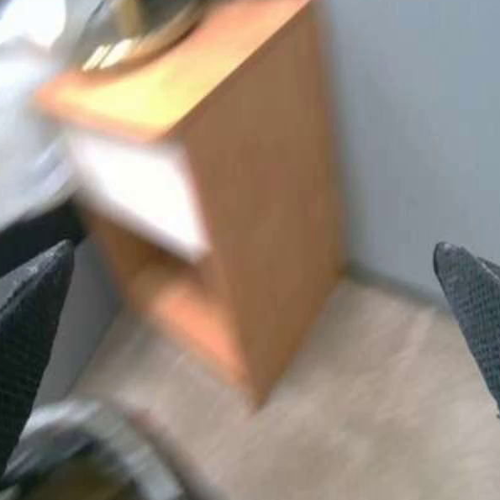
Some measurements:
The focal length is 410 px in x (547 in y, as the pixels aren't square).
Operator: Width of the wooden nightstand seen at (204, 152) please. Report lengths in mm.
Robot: 481 millimetres.
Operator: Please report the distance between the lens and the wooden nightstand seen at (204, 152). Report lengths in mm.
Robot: 506 millimetres.
